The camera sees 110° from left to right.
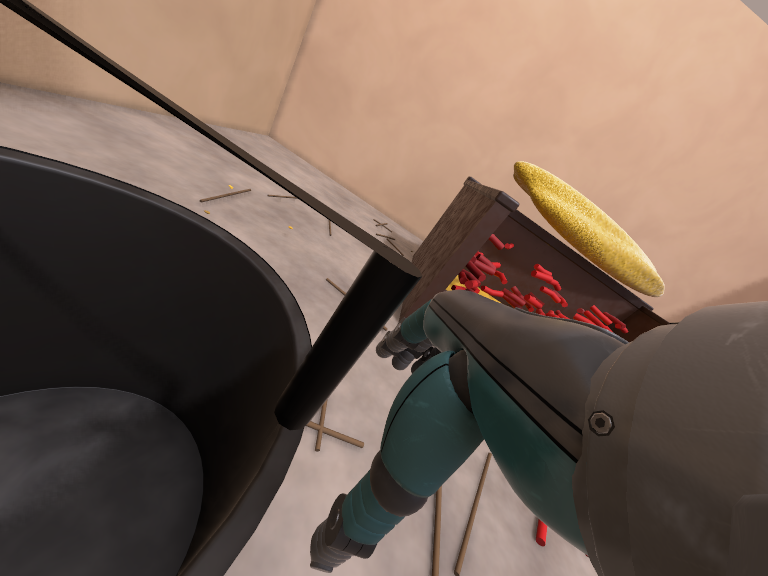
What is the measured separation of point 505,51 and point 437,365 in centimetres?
217.1

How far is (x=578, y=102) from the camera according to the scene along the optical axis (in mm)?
1623

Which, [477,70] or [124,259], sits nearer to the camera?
[124,259]

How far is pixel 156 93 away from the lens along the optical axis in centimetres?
7.1

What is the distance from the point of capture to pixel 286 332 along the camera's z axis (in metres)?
0.225

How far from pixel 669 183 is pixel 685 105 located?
0.425 meters

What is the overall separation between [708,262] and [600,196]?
2.941 ft

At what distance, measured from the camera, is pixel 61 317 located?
0.931 feet

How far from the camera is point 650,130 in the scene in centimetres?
162.1

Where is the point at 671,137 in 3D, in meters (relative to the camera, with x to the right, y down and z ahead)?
(1.723, -0.902, 1.618)

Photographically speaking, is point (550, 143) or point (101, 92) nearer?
point (101, 92)

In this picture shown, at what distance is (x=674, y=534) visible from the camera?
0.030m

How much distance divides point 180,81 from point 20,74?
20.88 inches

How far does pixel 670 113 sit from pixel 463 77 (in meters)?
1.217

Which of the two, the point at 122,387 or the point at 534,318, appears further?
the point at 122,387

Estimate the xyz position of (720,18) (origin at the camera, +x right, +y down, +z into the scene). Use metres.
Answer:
(1.741, -1.394, 1.397)

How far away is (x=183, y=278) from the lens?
0.284 m

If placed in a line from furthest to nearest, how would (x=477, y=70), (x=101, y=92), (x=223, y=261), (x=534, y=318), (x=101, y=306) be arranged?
(x=477, y=70)
(x=101, y=92)
(x=101, y=306)
(x=223, y=261)
(x=534, y=318)

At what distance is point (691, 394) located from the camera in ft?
0.113

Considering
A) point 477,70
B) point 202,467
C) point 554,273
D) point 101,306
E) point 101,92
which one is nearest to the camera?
point 101,306

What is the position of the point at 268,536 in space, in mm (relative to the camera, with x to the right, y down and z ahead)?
(-147, 316, 343)

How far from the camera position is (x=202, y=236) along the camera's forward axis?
10.26 inches

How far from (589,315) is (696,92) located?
58.92 inches
